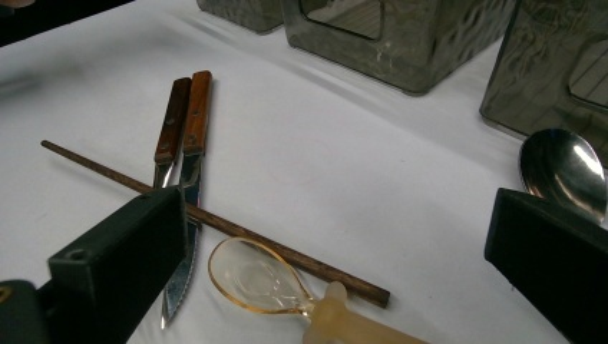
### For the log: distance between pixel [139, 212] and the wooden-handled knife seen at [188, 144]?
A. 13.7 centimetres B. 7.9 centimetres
A

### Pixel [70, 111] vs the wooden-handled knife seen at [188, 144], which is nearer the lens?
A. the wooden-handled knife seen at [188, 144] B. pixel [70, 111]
A

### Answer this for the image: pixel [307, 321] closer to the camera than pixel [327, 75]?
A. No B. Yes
B

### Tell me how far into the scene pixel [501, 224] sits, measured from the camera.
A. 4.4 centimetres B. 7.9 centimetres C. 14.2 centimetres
B

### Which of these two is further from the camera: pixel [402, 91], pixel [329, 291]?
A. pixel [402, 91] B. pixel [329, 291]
A

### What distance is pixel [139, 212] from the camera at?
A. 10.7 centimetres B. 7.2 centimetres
B

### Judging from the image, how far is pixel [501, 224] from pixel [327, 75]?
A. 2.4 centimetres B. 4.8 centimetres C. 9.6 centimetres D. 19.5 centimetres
D

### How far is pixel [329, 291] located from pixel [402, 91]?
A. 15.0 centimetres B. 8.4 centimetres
A

